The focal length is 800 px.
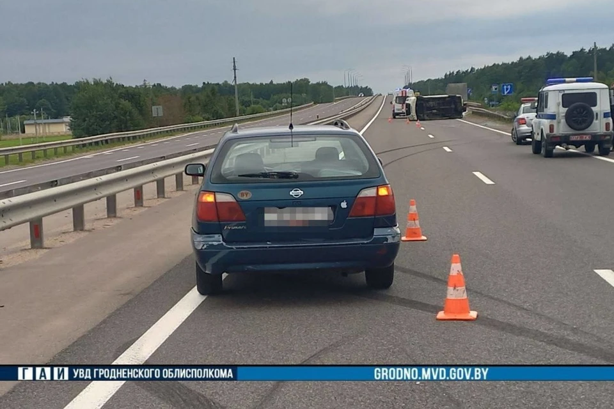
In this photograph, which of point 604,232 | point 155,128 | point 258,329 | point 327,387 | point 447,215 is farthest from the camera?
point 155,128

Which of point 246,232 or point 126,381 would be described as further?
point 246,232

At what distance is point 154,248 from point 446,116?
174 ft

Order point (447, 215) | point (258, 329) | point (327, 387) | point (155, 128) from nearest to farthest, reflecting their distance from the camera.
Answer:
1. point (327, 387)
2. point (258, 329)
3. point (447, 215)
4. point (155, 128)

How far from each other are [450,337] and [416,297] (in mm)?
1267

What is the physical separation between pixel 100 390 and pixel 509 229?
702 cm

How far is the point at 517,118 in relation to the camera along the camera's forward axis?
29.5 meters

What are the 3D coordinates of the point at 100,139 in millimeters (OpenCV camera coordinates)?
(-11962, -3753, 46219)

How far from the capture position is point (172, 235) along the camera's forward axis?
10734 mm

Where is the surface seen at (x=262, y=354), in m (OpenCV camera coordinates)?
(-0.30, 1.00, 5.33)

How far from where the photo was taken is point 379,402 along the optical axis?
4395mm

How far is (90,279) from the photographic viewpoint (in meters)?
8.05

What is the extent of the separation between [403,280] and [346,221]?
4.41 ft

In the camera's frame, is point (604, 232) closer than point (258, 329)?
No

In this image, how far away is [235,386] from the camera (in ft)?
15.5

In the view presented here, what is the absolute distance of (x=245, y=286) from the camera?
755 centimetres

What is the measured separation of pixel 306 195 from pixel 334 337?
1.31 meters

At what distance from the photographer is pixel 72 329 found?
6172mm

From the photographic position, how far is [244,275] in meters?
8.14

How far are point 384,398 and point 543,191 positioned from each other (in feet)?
36.6

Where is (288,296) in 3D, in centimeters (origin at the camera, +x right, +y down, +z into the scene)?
(-17, 82, 708)

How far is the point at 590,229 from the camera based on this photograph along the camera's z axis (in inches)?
404

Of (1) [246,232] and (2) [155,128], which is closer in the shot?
(1) [246,232]
